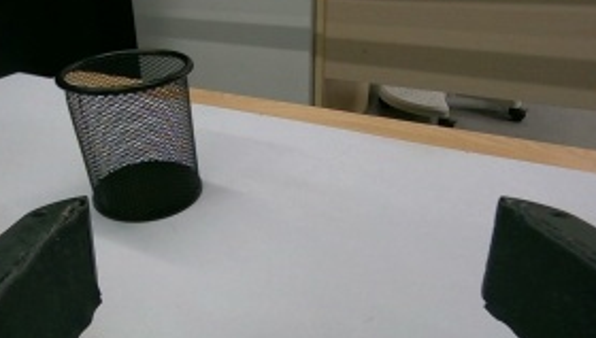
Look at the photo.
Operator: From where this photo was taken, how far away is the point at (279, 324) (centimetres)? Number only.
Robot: 23.1
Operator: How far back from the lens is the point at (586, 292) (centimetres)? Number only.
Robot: 7.6
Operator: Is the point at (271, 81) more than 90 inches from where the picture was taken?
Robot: No
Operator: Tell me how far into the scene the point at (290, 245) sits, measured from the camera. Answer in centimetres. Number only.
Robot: 28.8
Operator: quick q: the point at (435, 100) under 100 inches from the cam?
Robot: Yes
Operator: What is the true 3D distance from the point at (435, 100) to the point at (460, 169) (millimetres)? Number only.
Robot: 1685
